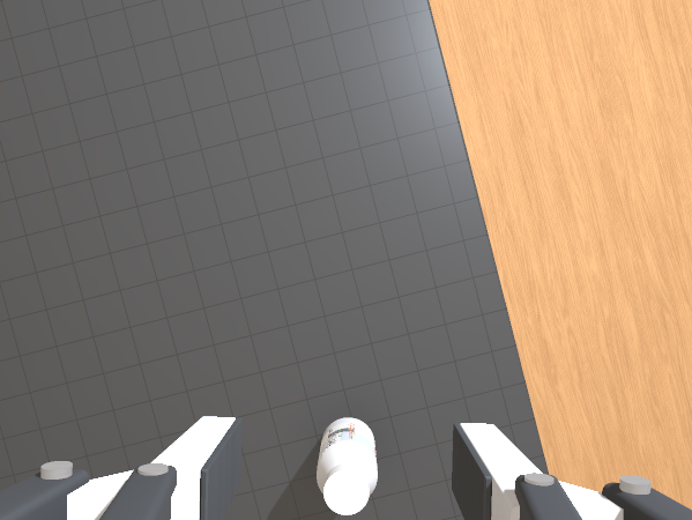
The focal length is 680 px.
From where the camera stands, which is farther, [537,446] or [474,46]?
[474,46]

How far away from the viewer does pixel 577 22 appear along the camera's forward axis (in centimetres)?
117.3

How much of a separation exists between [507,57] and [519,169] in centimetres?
19.7

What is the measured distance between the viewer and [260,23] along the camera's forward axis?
1.748 feet

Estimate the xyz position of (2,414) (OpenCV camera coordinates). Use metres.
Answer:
(-0.276, 0.124, 0.548)

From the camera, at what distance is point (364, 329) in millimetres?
541

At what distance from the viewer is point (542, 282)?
46.93 inches

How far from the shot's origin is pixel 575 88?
1178 millimetres

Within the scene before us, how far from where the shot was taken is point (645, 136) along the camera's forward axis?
1.179m

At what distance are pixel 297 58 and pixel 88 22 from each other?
0.549 ft

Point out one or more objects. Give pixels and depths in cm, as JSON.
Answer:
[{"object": "bottle", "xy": [347, 466], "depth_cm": 44.9}]

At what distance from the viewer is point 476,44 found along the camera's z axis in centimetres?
117.7

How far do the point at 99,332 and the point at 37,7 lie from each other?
0.857 feet

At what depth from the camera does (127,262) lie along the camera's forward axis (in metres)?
0.542

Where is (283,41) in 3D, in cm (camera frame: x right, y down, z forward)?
(-4.9, -17.3, 53.3)

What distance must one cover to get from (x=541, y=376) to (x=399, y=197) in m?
0.773

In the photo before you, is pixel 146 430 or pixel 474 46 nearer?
pixel 146 430
